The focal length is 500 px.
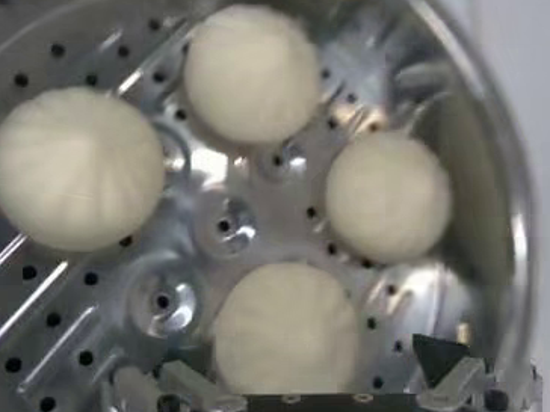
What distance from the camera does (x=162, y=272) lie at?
0.258 metres

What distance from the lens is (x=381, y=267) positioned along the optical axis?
301 millimetres

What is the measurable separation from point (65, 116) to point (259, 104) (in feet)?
0.303

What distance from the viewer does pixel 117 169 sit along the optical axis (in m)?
0.219

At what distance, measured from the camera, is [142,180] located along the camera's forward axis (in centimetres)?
22.8

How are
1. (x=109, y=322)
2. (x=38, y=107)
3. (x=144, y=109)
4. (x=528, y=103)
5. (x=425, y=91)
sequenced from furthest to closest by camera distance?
(x=528, y=103)
(x=425, y=91)
(x=144, y=109)
(x=109, y=322)
(x=38, y=107)

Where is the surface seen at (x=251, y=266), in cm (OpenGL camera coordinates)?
(-1.3, -3.3, -27.5)

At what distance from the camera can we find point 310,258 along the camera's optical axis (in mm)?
289

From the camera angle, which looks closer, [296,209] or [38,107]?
[38,107]

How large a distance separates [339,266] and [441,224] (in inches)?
2.50

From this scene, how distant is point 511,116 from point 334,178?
10.1 cm

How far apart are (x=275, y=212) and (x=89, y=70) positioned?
12.5cm

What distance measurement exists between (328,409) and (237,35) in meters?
0.188

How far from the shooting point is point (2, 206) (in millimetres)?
220

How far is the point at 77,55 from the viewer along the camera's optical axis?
271 millimetres

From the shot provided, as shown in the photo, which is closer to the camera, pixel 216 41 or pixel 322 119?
pixel 216 41

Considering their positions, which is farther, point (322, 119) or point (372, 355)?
point (322, 119)

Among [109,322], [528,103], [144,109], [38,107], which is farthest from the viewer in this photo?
[528,103]

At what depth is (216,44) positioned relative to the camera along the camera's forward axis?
0.262 m

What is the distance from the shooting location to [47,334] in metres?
0.231

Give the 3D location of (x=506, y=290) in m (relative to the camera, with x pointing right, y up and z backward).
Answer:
(0.117, -0.043, -0.246)

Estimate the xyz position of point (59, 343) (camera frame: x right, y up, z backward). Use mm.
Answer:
(-100, -64, -232)

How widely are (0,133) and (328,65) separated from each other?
191 millimetres
